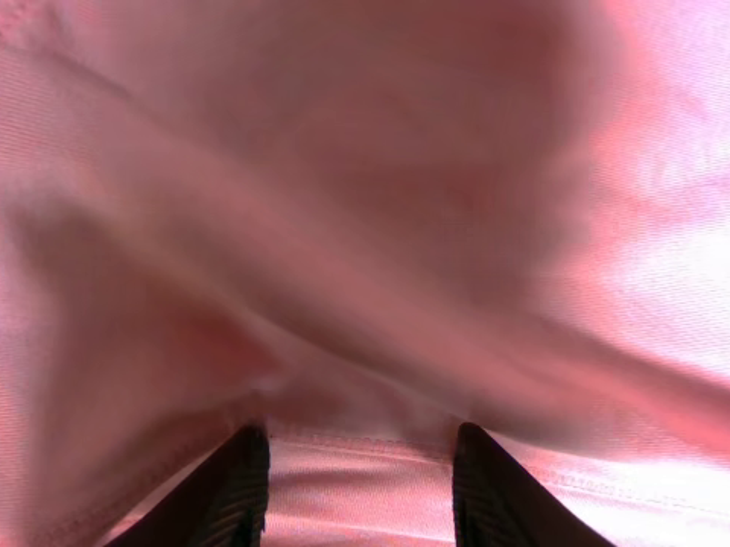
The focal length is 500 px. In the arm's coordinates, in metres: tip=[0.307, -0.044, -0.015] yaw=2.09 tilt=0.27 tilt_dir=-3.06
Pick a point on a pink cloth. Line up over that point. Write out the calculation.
Pink cloth: at (361, 221)
Where the gripper would land: (343, 443)
Offset right in the image ≈ 0.003 m
Offset up in the image ≈ 0.043 m
Image right, in the arm's axes = (cos(yaw), sin(yaw)) = (cos(2.09), sin(2.09)) = (-0.496, 0.868)
Image up, in the arm's axes = (-sin(yaw), cos(yaw)) = (-0.868, -0.496)
Move = offset right × image right + offset up × image up = 0.003 × (-0.496, 0.868) + 0.043 × (-0.868, -0.496) = (-0.039, -0.019) m
New position = tip + move = (0.307, -0.044) + (-0.039, -0.019) = (0.268, -0.063) m
Distance to move = √((-0.039)² + (-0.019)²) = 0.043 m
Lined up to begin with (within 0.02 m)? 0.043 ≥ 0.02, so no
